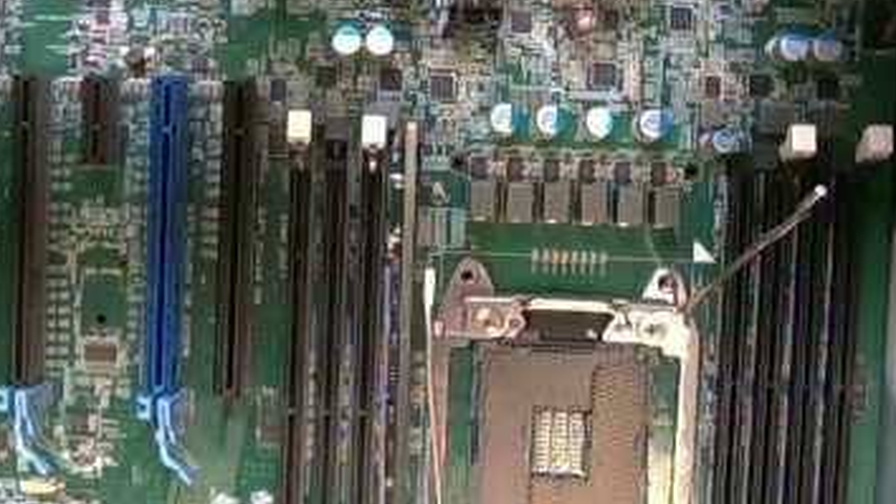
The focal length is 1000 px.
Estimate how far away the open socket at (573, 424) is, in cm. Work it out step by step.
True span: about 6.3 cm
Edge pixels: (477, 420), (694, 431)
Span in pixels = sqrt((694 - 477)^2 + (431 - 420)^2) = 217 px
Distance from the camera = focal length * true span / span in pixels = 1000 * 6.3 / 217 = 29.0 cm
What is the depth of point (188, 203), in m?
0.292
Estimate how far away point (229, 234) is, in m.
0.284
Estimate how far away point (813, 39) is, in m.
0.278
